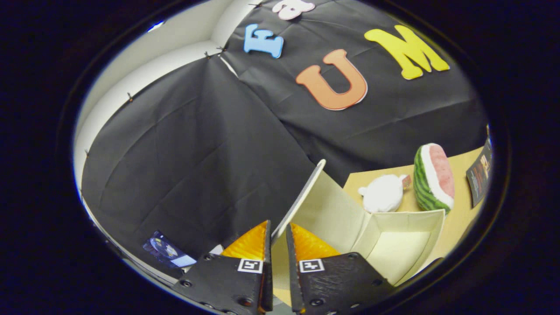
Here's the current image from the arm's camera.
**What's the straight distance from the point at (302, 63) over to the point at (274, 215)? (in centimeters) Round it.**
Approximately 104 cm.

**From where this photo was taken, how far away is the point at (274, 215)? (in centimeters) Round it.**
Approximately 85 cm.

**Along the viewing direction, how far away is the point at (305, 155)? (in centimeters) Round it.**
Approximately 90 cm.

**From where this photo was taken, how far away is the point at (245, 190)? (in centimeters) Round it.**
Approximately 81 cm.

**Work out how far the point at (302, 63) is from the camera's viewpoint. (in centimeters) Round it.**
Approximately 56 cm.

